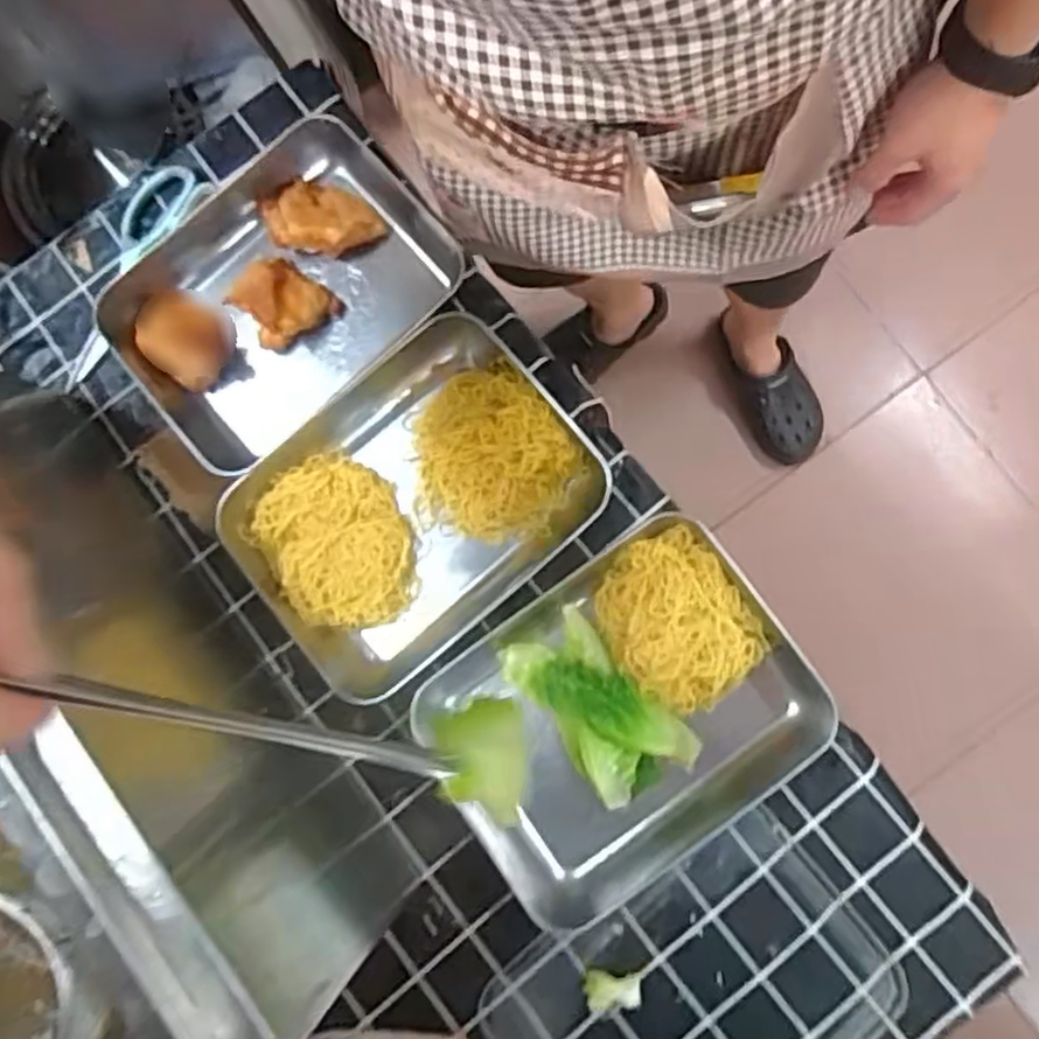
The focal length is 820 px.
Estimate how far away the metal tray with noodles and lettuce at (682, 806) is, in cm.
60.0
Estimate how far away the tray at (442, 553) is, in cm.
62.3
